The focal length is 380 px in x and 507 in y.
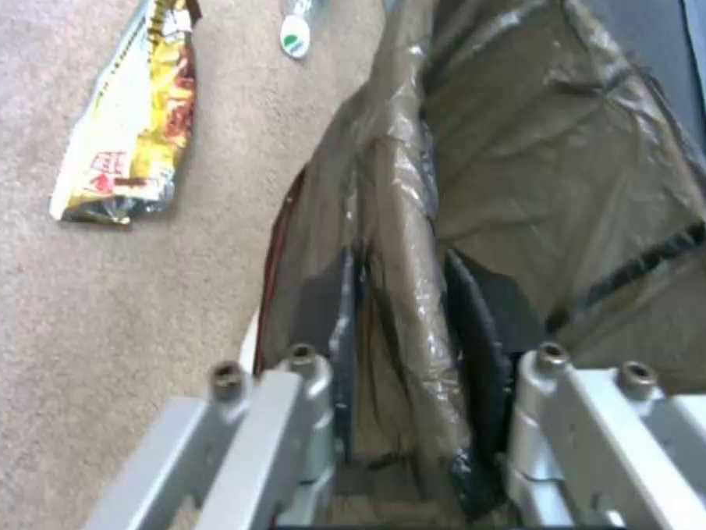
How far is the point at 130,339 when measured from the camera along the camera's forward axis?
257 millimetres

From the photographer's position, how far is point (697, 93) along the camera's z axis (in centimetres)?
25.6

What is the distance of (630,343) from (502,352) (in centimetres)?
16.8

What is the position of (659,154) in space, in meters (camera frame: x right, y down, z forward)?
(0.161, -0.043, 0.200)

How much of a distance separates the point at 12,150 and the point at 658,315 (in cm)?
39.9

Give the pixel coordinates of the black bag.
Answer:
(399, 244)

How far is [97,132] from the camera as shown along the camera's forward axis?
0.266m

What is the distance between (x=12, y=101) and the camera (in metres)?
0.258

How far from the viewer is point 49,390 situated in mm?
225

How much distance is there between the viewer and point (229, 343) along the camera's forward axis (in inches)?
11.71

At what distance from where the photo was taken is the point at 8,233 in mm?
236

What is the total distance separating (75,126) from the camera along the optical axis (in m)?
0.269

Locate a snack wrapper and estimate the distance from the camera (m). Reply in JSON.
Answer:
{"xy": [130, 119], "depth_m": 0.279}

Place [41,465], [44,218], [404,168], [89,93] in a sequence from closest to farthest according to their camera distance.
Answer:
1. [404,168]
2. [41,465]
3. [44,218]
4. [89,93]

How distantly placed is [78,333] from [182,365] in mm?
65

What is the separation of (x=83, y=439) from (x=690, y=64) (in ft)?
1.422

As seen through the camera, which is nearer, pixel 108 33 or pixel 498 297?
pixel 498 297

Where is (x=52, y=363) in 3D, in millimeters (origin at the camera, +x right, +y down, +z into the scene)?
(-183, 45, 230)

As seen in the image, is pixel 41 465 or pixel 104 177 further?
pixel 104 177
